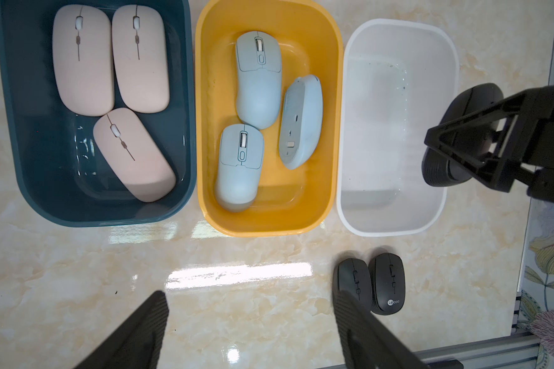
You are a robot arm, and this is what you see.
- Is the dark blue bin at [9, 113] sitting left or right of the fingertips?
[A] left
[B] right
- A
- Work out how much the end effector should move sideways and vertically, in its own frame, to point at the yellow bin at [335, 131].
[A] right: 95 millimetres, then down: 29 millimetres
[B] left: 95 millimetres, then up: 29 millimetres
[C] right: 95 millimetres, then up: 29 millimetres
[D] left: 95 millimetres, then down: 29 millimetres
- C
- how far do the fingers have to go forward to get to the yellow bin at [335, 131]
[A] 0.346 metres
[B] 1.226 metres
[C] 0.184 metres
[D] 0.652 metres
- C
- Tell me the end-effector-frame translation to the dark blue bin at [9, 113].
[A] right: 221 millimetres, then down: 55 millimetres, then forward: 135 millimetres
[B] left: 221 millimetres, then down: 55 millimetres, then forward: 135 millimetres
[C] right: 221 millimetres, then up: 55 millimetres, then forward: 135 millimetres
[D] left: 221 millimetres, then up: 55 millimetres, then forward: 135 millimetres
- D
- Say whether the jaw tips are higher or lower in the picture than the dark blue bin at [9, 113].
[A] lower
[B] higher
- A
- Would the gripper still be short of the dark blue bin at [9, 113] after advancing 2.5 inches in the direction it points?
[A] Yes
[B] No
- A
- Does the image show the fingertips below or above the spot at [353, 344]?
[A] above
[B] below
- A
